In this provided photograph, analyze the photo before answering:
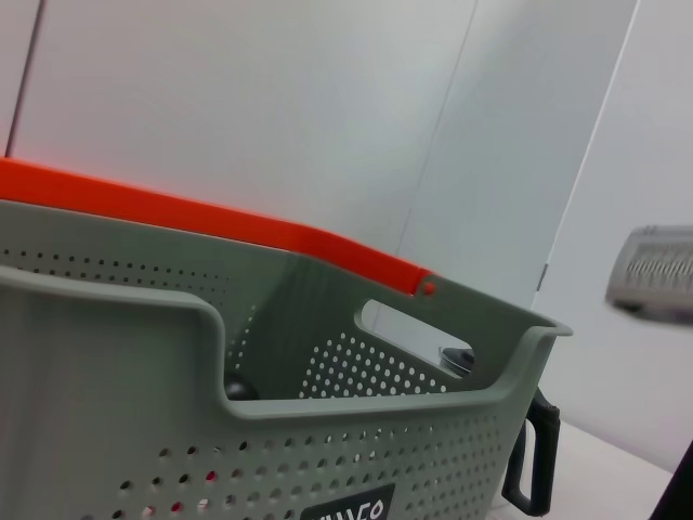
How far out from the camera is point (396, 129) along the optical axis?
0.63 m

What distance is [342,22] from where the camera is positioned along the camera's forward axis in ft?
1.78

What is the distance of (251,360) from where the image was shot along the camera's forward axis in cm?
53.9

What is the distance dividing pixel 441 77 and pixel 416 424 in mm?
445

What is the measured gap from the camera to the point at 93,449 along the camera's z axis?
0.19 meters

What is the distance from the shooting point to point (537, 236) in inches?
37.11

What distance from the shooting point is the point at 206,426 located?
0.21 meters

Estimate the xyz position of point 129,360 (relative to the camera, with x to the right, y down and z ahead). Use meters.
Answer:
(-0.060, 0.028, 0.190)

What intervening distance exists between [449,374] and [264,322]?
0.523ft

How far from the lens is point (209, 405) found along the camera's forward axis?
21.2cm

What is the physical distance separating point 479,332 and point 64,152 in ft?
0.96

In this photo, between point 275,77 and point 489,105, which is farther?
point 489,105

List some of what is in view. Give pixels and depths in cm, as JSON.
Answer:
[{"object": "black handle", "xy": [536, 455], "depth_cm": 55.0}]

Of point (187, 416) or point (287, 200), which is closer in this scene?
point (187, 416)

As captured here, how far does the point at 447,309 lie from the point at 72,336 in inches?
13.02

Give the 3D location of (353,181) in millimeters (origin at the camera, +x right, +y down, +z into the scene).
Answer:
(13, -76, 607)

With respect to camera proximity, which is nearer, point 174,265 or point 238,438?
point 238,438

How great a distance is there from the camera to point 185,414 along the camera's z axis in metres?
0.21
